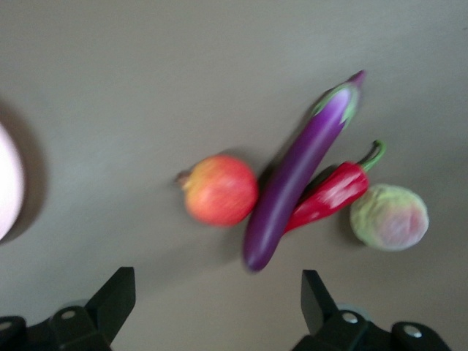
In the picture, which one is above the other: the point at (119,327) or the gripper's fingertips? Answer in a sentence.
In the picture, the gripper's fingertips are above the point at (119,327).
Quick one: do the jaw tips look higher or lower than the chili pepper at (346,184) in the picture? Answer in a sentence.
In the picture, the jaw tips appear lower than the chili pepper at (346,184).
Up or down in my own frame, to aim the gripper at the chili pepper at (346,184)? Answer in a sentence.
For pointing at the chili pepper at (346,184), the required vertical shift in the gripper frame is up.
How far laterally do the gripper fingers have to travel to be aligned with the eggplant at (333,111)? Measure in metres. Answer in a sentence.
The left-right offset of the eggplant with respect to the end effector is 0.113 metres to the right.
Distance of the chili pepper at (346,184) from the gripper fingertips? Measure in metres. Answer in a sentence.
The separation between the fingertips and the chili pepper at (346,184) measures 0.204 metres.
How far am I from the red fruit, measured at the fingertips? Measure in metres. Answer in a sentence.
The red fruit sits 0.125 metres from the gripper's fingertips.
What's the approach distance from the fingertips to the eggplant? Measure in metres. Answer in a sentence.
In the pointing direction, the distance still to close between the jaws and the eggplant is 0.144 metres.
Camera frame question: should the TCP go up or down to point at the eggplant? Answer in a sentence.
To aim directly at the eggplant, the end effector must shift, in its own camera frame, up.
